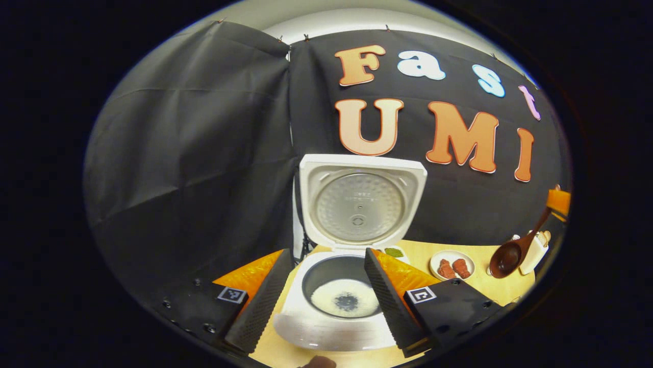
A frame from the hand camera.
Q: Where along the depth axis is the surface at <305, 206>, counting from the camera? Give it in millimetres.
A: 331 mm.
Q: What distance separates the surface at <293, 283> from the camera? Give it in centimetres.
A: 26.8 cm.
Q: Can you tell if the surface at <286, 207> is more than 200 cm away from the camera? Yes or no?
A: No.
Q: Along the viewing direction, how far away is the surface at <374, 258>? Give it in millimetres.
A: 119 mm.
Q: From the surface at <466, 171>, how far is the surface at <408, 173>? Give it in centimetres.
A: 53.4 cm.
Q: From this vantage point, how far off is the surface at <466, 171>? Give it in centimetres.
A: 51.1 cm.
